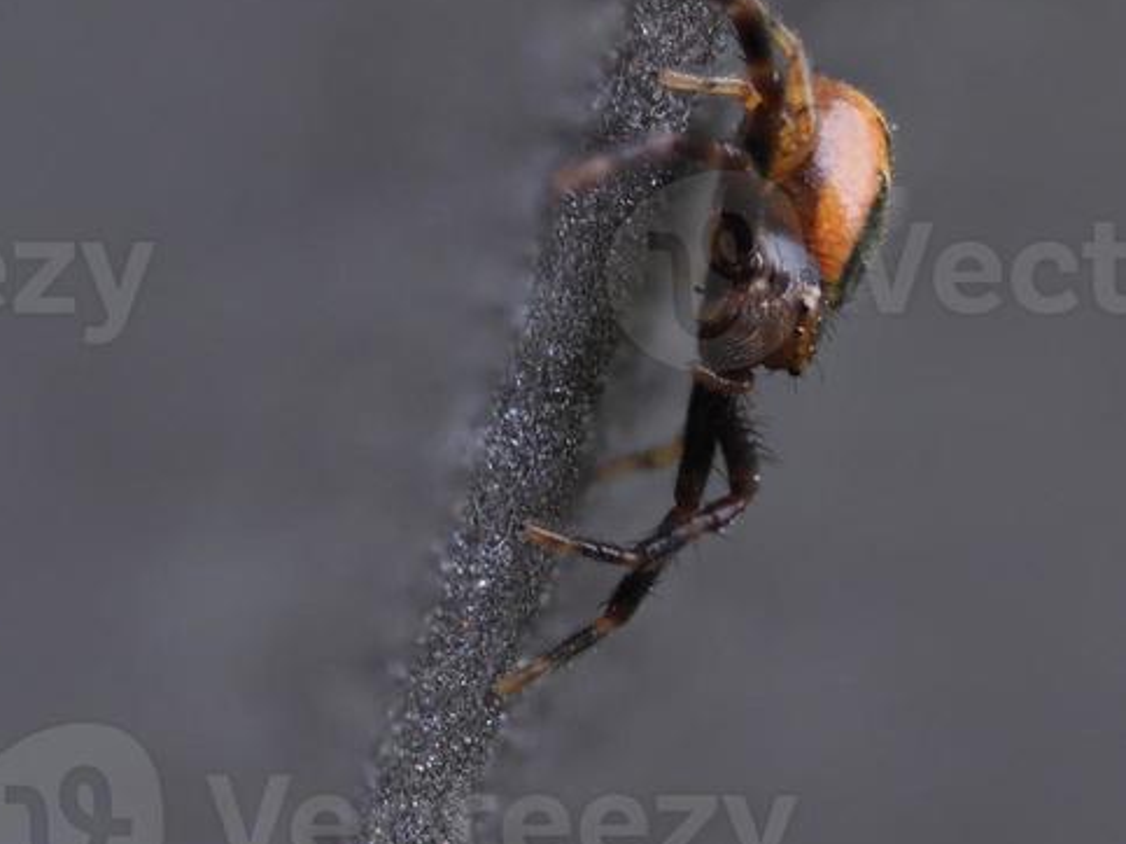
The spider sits 4.7 centimeters from the camera.
